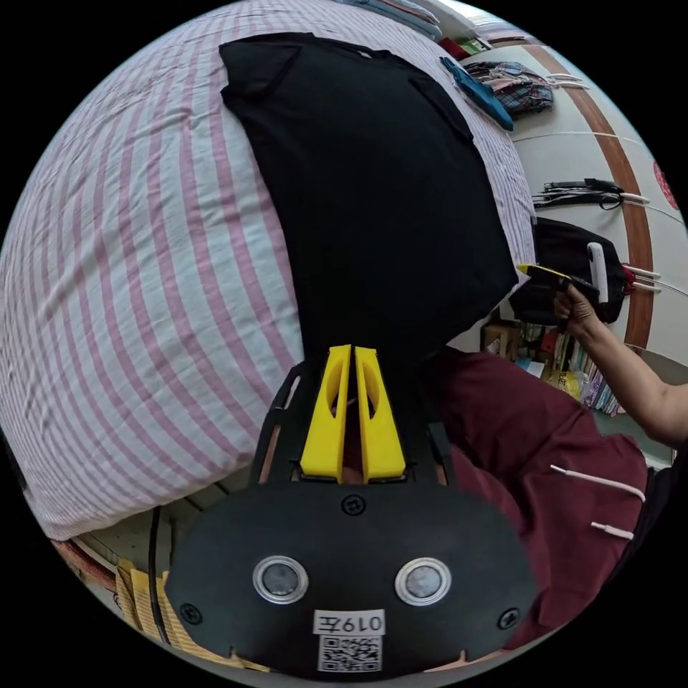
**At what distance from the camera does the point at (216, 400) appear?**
Its depth is about 0.193 meters.

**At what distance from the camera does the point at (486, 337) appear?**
Its depth is about 1.684 meters.

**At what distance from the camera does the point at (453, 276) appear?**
Its depth is about 0.311 meters.

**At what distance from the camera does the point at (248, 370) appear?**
Its depth is about 0.203 meters.

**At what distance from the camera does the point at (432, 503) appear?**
Its depth is about 0.045 meters.

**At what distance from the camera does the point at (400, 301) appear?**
Its depth is about 0.266 meters.

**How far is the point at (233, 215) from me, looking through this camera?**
Somewhere near 0.167 meters.

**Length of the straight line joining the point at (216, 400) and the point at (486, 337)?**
The distance is about 2.131 meters.

